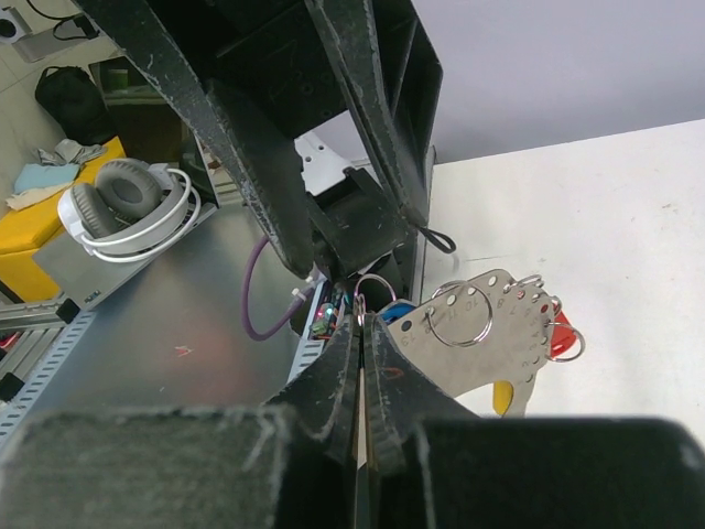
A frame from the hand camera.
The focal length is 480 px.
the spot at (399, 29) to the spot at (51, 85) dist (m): 2.958
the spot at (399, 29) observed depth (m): 0.168
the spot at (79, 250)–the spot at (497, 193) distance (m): 0.654
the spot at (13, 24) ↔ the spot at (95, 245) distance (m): 0.306
